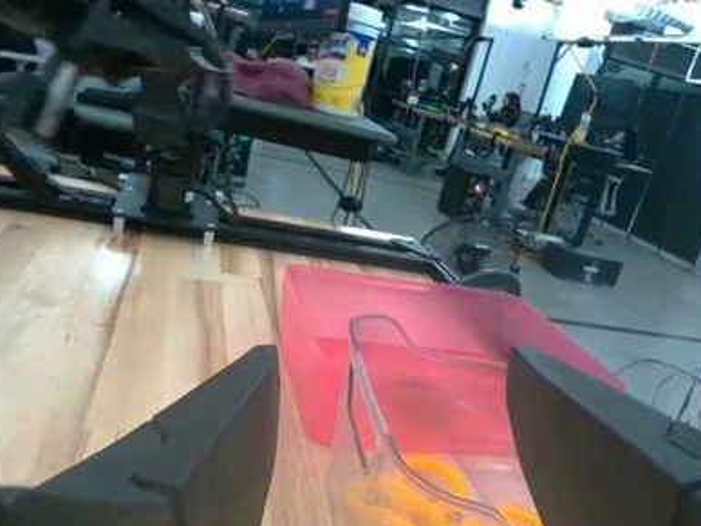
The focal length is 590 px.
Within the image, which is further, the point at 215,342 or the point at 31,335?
the point at 215,342

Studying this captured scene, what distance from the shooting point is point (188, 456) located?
64 mm

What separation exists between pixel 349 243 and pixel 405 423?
17.53 inches

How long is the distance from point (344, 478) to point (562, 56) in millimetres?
5682

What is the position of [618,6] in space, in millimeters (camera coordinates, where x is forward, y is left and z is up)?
(5178, -2367, 2261)

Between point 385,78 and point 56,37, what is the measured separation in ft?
18.223

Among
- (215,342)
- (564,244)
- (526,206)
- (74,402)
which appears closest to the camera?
(74,402)

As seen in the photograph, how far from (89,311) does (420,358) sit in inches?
11.87

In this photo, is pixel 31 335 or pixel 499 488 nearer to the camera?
pixel 499 488

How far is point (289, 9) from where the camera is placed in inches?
47.35

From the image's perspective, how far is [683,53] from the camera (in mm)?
5073

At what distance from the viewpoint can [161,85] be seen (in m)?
0.642

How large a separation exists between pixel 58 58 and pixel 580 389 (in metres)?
0.346

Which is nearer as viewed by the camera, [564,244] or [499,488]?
[499,488]

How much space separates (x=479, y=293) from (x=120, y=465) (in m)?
0.550

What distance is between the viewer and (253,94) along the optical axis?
1.079 metres

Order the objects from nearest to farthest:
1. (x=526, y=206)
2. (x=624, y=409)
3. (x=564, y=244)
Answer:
(x=624, y=409) < (x=564, y=244) < (x=526, y=206)

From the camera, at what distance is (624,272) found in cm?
480.3

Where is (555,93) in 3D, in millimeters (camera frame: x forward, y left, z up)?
(5358, -1871, 1547)

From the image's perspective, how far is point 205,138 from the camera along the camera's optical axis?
707mm

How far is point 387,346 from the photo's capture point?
22.44 inches

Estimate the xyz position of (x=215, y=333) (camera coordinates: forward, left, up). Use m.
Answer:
(0.512, 0.118, -0.062)

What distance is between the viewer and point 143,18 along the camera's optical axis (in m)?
0.348
